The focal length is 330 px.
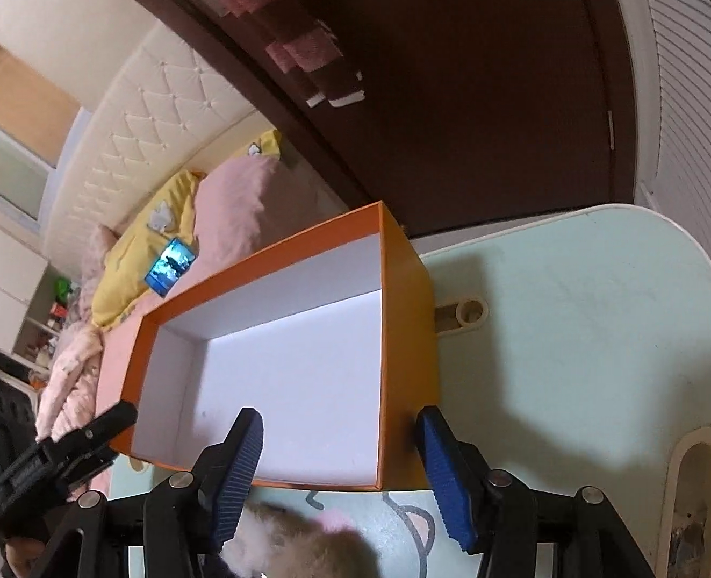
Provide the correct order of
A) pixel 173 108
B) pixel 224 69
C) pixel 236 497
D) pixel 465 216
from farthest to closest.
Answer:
pixel 465 216
pixel 173 108
pixel 224 69
pixel 236 497

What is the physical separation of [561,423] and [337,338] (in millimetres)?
144

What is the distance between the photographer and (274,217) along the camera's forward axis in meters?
0.68

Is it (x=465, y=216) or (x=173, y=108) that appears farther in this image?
(x=465, y=216)

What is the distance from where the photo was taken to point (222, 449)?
0.263ft

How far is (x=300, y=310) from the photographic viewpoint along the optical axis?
24.0 centimetres

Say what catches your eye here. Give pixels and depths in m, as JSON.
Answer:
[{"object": "fluffy beige pom-pom", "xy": [322, 571], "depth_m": 0.108}]

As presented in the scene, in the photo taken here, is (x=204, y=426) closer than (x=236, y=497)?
No

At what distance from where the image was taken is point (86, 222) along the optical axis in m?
1.08

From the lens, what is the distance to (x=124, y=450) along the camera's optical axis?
19.6 cm

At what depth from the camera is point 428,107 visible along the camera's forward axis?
0.63m

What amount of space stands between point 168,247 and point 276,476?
0.64 m

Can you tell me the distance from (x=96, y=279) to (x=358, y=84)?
1.48 m

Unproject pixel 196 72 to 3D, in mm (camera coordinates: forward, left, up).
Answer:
(566, 343, 505)

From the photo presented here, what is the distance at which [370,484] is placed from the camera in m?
0.15

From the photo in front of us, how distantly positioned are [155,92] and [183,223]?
36.5cm

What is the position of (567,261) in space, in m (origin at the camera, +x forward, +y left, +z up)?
(0.161, -0.122, 0.019)

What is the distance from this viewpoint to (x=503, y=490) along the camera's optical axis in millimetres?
64
